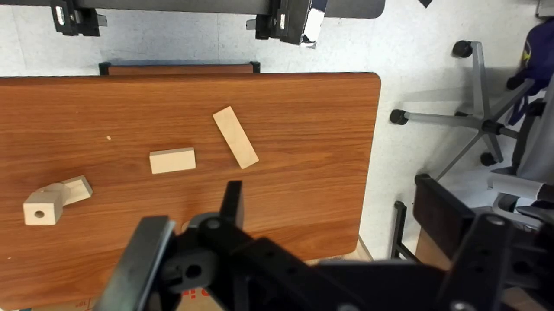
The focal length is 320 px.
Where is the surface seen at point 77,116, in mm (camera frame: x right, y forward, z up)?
(-254, 405, 51)

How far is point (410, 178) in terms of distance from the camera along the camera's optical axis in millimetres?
1625

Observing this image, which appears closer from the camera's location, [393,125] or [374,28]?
[374,28]

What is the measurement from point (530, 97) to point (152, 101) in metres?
1.801

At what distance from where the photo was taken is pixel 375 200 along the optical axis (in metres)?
1.628

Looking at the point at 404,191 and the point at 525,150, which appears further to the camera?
the point at 404,191

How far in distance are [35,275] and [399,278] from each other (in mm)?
563

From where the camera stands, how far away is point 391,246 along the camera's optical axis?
1.778m

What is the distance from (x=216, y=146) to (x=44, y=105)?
0.216m

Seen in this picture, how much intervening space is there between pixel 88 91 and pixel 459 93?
5.186 feet

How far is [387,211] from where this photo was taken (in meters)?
1.674

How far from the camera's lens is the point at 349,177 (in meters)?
0.545

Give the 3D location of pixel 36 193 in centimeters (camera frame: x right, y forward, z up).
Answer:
(-30.5, 40.4, -4.7)

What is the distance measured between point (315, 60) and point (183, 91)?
0.928 m

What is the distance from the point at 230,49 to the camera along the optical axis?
1.161 meters

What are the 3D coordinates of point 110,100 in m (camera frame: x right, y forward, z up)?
(-0.214, 0.408, 0.072)

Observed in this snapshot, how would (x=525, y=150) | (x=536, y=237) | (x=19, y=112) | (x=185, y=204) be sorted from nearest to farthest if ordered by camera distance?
1. (x=536, y=237)
2. (x=19, y=112)
3. (x=185, y=204)
4. (x=525, y=150)

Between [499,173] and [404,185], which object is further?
[404,185]

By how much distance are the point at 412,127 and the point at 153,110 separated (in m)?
1.355

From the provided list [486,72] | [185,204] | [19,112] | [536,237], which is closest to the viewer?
[536,237]

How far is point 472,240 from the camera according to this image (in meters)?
0.099

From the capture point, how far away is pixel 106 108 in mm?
410

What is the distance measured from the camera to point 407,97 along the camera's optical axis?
56.81 inches
